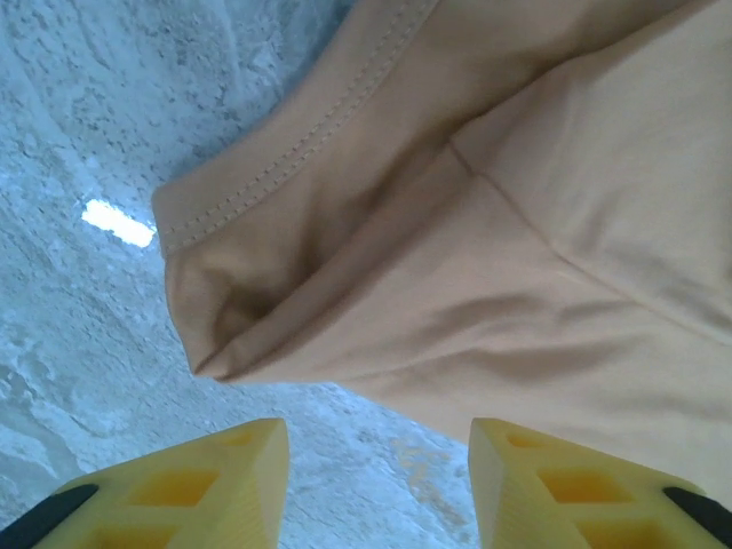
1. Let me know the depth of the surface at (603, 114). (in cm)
11.2cm
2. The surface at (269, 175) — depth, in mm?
108mm
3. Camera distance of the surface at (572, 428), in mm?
168mm
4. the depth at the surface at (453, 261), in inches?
4.6in
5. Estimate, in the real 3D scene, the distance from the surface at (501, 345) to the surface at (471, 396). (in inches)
0.8in
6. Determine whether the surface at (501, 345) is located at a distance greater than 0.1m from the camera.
Yes
